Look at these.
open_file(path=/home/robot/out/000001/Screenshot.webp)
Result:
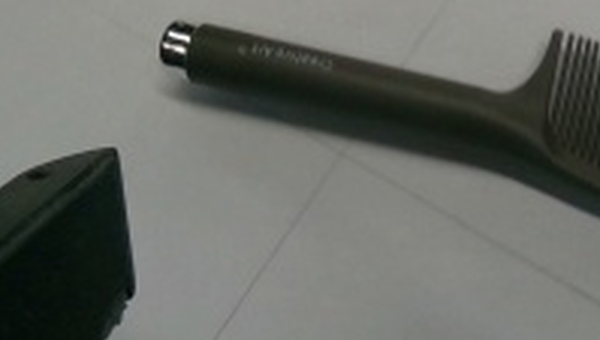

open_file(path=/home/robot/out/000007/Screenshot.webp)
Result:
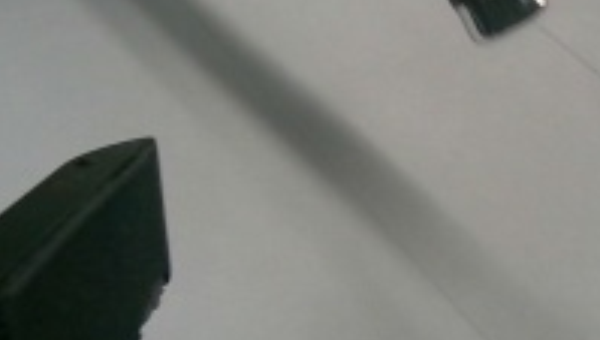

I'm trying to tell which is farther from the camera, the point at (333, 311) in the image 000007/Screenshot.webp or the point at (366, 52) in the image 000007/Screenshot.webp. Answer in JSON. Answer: {"estimate": "point at (366, 52) in the image 000007/Screenshot.webp"}
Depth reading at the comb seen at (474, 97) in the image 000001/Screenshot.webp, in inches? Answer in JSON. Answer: {"estimate_in": 7.0}
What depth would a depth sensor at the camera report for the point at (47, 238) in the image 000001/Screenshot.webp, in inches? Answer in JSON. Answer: {"estimate_in": 3.0}
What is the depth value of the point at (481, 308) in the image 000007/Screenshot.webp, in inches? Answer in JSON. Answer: {"estimate_in": 7.3}
